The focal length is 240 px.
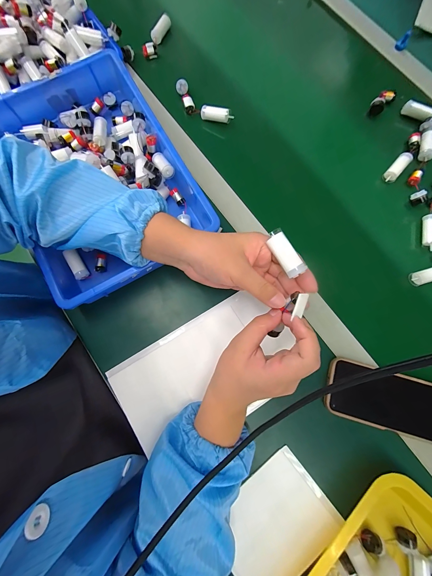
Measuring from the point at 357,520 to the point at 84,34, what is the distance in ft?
2.779

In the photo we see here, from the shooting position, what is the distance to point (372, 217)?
1.628ft

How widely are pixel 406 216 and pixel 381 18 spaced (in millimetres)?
601

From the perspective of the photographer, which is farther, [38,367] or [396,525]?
[396,525]

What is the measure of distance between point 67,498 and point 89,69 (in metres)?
0.583

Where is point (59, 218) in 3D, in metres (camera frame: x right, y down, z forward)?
(-0.180, -0.079, 0.266)

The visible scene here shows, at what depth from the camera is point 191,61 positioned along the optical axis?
512 millimetres

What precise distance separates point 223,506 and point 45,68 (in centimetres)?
70.5

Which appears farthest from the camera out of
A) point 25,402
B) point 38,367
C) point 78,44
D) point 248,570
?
point 78,44

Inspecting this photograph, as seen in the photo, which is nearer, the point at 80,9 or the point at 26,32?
the point at 26,32

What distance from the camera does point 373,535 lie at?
31.6cm

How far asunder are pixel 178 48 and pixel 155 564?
81.3 cm

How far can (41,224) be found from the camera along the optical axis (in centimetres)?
26.6

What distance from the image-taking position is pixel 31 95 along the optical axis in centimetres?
37.9

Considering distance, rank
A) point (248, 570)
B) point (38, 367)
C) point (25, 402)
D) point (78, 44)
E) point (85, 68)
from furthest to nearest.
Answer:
point (78, 44)
point (85, 68)
point (248, 570)
point (38, 367)
point (25, 402)

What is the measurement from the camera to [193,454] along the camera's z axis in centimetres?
26.9

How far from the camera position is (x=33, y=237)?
30.0cm

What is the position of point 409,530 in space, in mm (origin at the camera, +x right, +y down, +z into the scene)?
(241, 306, 327)

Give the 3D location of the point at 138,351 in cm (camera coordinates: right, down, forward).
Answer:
(-11.7, 9.4, 35.4)

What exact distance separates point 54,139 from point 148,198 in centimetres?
26.6

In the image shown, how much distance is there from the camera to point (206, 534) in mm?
263

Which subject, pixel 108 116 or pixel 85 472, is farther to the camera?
pixel 108 116

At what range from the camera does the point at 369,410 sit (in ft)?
1.164
